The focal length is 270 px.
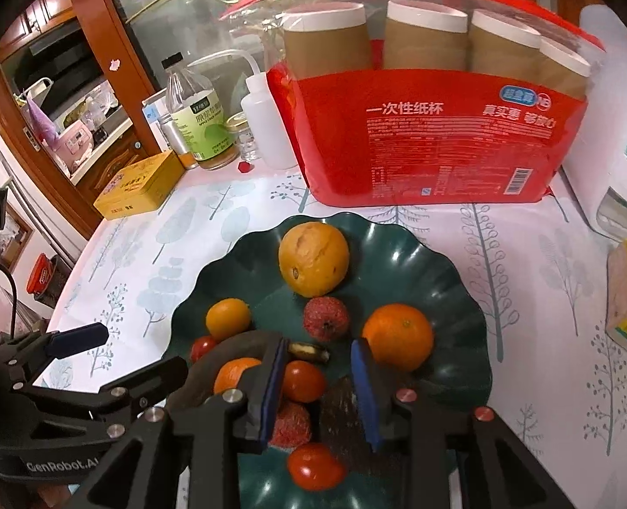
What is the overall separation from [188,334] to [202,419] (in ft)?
0.491

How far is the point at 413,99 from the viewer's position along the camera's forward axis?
0.145m

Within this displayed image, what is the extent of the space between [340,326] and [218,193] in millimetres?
258

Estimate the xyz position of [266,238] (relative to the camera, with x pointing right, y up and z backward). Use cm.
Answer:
(-4.1, 1.4, -22.8)

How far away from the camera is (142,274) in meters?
0.278

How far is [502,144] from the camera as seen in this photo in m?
0.161

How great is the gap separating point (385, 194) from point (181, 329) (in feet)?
0.713

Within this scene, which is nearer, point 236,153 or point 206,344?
point 206,344

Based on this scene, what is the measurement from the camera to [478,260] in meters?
0.198

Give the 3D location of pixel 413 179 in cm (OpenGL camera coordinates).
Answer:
(8.7, 6.7, -21.5)

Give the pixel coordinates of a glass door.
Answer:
(186, 35)

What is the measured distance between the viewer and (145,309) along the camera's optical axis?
24.5cm

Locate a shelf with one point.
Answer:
(98,150)

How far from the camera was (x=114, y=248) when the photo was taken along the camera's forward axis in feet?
1.097

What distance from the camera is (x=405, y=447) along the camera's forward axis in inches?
2.26

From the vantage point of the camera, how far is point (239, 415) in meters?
0.070

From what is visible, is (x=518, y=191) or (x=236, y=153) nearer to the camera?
(x=518, y=191)

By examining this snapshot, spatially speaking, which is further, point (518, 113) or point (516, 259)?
point (516, 259)
